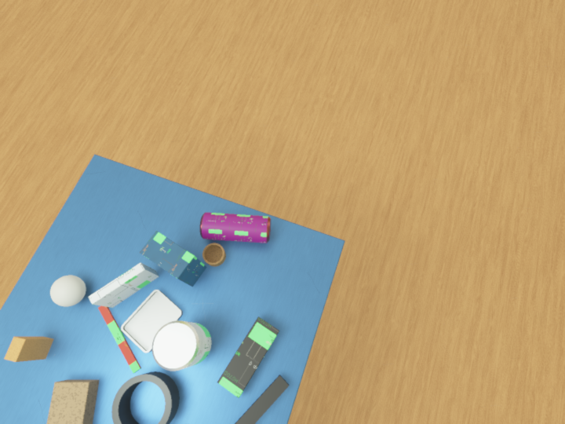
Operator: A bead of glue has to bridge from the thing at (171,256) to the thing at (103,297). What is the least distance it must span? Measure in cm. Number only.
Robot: 1.3
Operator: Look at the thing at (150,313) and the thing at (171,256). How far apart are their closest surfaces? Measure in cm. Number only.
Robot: 3.9
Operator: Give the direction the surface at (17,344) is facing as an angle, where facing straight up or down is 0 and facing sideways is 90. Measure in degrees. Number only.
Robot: 1
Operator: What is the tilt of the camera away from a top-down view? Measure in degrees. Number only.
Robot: 19
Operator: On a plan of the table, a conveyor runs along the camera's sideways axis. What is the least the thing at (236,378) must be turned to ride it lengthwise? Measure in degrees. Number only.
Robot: 58
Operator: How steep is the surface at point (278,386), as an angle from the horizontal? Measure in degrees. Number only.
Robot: 0
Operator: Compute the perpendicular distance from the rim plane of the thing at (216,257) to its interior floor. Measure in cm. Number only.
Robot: 1.7
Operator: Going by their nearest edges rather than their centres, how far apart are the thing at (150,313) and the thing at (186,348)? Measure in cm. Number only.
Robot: 1.2
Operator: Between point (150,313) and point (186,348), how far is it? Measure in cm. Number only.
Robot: 15.8
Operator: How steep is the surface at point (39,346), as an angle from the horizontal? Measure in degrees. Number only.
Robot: 90
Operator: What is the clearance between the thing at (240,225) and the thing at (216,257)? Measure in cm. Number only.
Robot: 0.7
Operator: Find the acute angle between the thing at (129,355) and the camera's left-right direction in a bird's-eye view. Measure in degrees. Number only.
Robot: 54
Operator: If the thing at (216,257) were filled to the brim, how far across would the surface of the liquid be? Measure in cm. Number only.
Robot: 3.6
